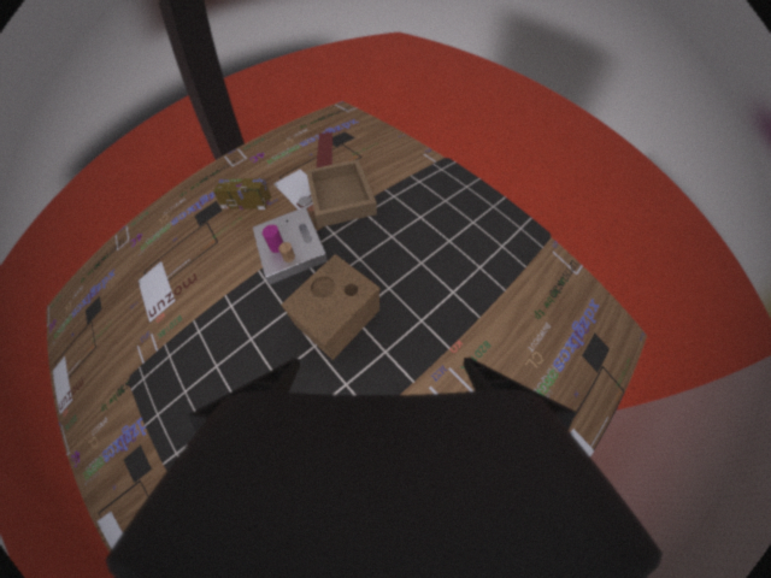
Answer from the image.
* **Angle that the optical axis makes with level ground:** 62°
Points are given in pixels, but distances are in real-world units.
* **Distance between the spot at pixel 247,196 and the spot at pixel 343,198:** 148 mm
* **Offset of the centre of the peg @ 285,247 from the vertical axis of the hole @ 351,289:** 107 mm
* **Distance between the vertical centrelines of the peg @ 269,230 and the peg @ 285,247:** 27 mm
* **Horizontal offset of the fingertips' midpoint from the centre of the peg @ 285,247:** 197 mm
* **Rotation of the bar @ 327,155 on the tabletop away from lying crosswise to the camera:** 83°
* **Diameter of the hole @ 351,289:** 14 mm
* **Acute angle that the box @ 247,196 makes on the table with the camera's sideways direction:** 7°
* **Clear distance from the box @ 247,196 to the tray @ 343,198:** 63 mm
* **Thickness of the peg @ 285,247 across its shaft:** 16 mm
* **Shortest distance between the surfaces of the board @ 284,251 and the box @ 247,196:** 45 mm
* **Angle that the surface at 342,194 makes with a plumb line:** 90°
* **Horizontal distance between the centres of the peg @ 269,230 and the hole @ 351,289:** 134 mm
